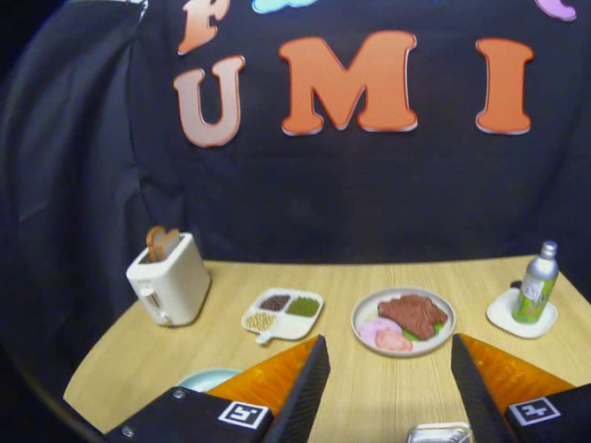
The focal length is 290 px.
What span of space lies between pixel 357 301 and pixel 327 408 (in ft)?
1.086

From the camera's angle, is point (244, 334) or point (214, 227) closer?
point (244, 334)

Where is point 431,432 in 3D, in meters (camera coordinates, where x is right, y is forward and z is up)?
(0.150, 0.263, -0.339)

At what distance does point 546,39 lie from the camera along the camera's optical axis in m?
0.378

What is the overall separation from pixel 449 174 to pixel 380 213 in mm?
220

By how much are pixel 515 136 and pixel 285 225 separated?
0.703 meters

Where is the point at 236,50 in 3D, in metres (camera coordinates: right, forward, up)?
(-0.225, 0.704, 0.558)

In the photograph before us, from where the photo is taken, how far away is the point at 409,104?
60.5cm

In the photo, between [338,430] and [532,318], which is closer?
[338,430]

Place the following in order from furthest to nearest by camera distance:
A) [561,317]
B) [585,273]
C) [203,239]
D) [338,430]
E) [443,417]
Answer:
[203,239], [585,273], [561,317], [338,430], [443,417]

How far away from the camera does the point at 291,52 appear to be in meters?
0.652

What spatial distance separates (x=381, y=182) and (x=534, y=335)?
0.551 m

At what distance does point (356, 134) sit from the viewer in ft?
2.253

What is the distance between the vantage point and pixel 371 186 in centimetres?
73.1

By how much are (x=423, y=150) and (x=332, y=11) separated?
0.505 m

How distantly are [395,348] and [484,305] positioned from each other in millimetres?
242

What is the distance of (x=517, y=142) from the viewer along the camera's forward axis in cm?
53.4

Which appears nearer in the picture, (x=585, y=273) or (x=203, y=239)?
(x=585, y=273)

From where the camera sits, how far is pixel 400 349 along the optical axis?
0.453 m

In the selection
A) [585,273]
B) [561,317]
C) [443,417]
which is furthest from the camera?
[585,273]

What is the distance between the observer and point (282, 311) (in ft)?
2.145

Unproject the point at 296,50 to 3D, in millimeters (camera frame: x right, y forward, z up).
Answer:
(-40, 645, 509)

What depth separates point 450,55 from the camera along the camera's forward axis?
0.512m
